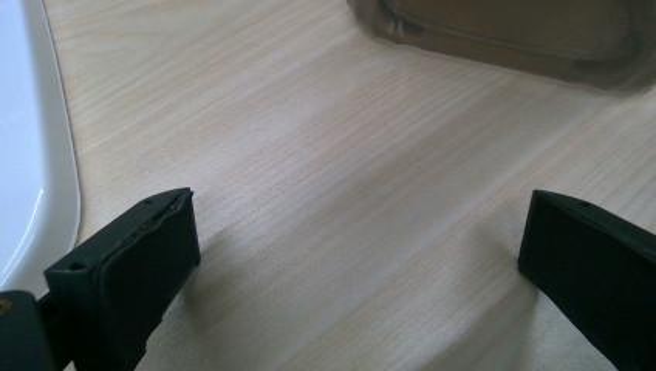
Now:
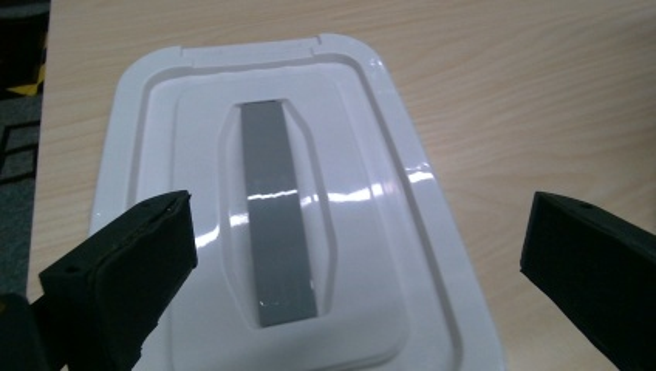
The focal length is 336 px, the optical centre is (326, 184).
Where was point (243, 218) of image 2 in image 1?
out of view
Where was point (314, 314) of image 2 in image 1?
out of view
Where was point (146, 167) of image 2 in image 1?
out of view
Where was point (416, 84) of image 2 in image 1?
out of view
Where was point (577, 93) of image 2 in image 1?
out of view
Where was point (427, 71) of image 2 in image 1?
out of view
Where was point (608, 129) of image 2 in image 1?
out of view
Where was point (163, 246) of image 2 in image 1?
on the gripper
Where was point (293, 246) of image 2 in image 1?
out of view
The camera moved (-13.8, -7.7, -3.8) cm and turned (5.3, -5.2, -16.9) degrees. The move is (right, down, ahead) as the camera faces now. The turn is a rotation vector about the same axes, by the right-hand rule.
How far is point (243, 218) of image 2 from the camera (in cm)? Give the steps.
Match in image 1: out of view, so can't triangulate
Estimated depth ~ 17.2 cm
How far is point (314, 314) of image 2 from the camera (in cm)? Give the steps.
Match in image 1: out of view, so can't triangulate
Estimated depth ~ 15.0 cm
